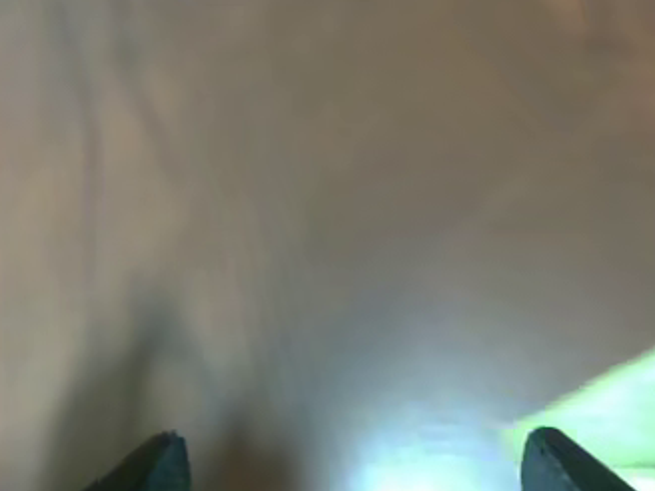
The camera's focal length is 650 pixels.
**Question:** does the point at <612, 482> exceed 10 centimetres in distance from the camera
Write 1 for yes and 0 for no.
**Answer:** 0

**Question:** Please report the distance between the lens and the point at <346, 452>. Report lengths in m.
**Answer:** ~0.217 metres.

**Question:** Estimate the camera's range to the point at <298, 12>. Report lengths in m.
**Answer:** ~0.316 metres.

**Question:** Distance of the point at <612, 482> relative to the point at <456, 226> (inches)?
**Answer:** ~6.0 inches.

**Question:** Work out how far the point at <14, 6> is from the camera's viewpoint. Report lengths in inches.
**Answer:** ~21.7 inches.

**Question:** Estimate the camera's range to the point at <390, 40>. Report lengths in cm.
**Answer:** ~27.2 centimetres.

